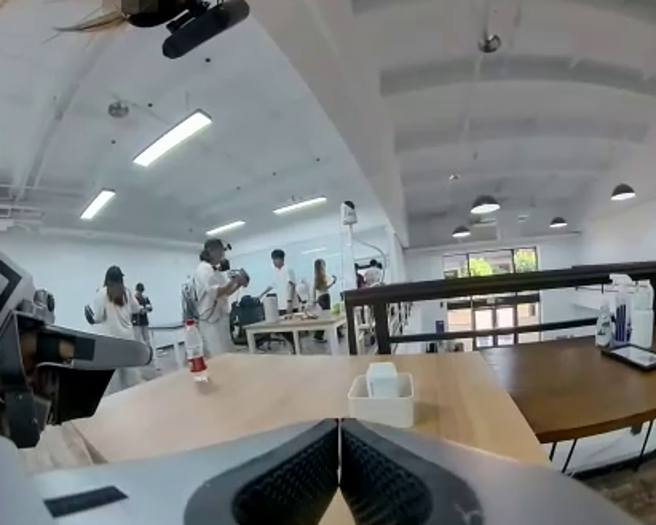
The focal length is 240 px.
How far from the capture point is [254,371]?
0.82 m

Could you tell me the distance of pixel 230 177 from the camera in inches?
191.70

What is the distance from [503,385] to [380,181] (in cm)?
277.7

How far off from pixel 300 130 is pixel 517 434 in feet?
14.34

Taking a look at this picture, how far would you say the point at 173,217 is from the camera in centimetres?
571.9

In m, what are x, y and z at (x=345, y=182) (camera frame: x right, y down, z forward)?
(0.389, -1.831, 5.486)

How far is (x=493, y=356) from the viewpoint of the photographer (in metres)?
0.67

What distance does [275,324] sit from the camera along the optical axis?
7.036 feet

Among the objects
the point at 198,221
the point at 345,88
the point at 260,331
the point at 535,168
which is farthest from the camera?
the point at 198,221

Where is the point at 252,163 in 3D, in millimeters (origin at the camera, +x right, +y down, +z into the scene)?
(-1438, -1929, 4529)

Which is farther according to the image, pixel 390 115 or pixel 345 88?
pixel 390 115

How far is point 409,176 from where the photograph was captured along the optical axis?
16.850 ft

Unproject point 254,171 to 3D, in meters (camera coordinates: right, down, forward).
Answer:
(-1.489, -1.876, 4.815)

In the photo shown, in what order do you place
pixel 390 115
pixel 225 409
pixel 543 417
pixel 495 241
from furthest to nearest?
1. pixel 495 241
2. pixel 390 115
3. pixel 225 409
4. pixel 543 417

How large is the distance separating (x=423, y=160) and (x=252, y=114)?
3232 mm

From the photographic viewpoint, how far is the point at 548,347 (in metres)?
0.64

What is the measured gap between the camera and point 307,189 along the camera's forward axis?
5607 millimetres

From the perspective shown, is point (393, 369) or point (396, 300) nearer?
point (393, 369)

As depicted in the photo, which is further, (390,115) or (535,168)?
(535,168)

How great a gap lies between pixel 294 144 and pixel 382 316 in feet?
13.18

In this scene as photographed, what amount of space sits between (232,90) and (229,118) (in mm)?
591

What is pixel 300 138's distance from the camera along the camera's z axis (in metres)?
4.02

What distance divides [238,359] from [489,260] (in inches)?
250.56
